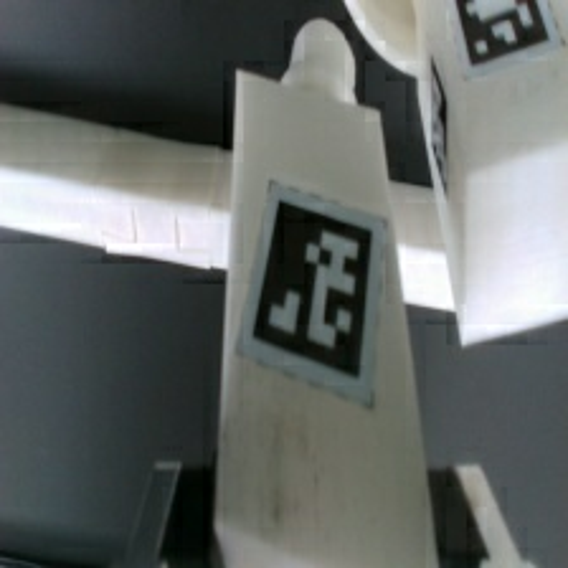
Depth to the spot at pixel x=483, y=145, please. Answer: 10.2 centimetres
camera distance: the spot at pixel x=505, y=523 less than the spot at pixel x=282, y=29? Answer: Nope
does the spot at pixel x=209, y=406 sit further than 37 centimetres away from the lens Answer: Nope
